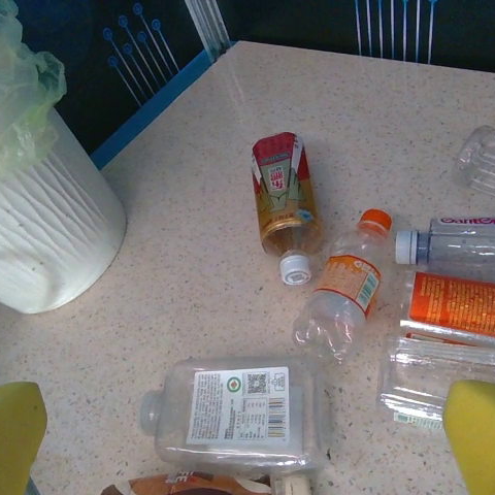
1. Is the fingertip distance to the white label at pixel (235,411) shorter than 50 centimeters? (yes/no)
yes
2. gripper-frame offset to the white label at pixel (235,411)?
left: 0.3 centimeters, then down: 18.6 centimeters, then forward: 16.5 centimeters
